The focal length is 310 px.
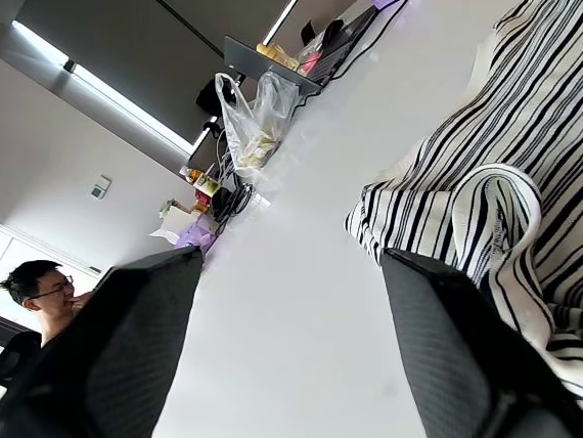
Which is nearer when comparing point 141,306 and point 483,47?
point 141,306

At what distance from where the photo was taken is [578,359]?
0.090 meters

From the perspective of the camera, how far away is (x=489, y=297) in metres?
0.115

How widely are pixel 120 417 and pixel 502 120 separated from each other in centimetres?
24.2

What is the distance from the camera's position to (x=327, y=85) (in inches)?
28.94

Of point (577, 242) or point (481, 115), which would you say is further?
point (481, 115)

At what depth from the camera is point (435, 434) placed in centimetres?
6.5

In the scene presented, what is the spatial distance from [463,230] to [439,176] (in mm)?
76

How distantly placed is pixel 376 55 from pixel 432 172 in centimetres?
40.6

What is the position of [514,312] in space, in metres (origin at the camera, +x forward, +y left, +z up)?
(0.105, -0.079, -0.033)

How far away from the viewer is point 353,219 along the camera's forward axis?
24.9cm

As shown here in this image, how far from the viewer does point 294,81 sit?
79.0cm

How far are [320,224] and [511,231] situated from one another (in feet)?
0.701

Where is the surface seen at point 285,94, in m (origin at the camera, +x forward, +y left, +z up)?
(0.809, 0.013, 0.312)

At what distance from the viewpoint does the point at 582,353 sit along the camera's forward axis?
0.091 m

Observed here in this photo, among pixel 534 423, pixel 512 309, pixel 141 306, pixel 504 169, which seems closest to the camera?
pixel 534 423

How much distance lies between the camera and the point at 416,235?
184 mm

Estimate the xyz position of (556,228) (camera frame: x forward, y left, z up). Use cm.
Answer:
(13.4, -11.8, -0.4)

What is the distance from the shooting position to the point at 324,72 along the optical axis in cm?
79.8

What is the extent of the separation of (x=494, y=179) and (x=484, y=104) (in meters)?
0.101

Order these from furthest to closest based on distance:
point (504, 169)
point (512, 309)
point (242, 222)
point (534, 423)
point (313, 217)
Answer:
point (242, 222), point (313, 217), point (504, 169), point (512, 309), point (534, 423)

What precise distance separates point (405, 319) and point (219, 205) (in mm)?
810
